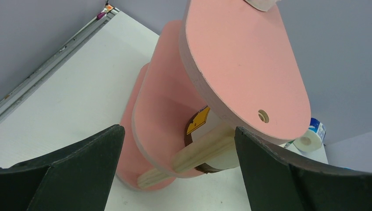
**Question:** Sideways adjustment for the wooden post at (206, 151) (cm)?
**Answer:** It's 3.0 cm to the right.

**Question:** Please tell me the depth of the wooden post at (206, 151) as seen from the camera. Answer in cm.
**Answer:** The camera is 21.8 cm from the wooden post at (206, 151).

